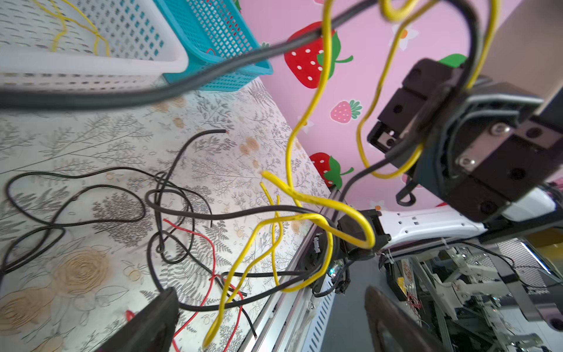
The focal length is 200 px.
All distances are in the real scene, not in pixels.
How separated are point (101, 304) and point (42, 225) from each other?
88mm

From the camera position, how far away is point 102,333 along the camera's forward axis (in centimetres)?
18.1

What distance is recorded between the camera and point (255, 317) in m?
0.293

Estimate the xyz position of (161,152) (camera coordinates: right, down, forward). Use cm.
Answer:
(-17.0, -4.6, 29.9)

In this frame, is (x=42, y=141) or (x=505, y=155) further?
(x=42, y=141)

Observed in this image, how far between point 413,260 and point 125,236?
3.953 ft

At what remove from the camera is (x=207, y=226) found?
30.1 cm

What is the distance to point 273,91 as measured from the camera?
0.727 metres

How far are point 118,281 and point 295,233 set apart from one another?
0.320 m

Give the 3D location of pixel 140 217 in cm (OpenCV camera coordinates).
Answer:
(-16.4, 3.7, 24.3)

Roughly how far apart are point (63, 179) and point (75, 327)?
0.446ft

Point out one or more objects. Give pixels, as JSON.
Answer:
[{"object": "red cable", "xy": [197, 232]}]

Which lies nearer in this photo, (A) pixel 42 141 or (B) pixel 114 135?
(A) pixel 42 141

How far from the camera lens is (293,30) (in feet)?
2.078

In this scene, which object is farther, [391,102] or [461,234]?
[461,234]

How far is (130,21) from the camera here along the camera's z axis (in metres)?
0.269

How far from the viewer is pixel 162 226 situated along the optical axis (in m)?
0.256

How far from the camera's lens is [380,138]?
17.7 cm
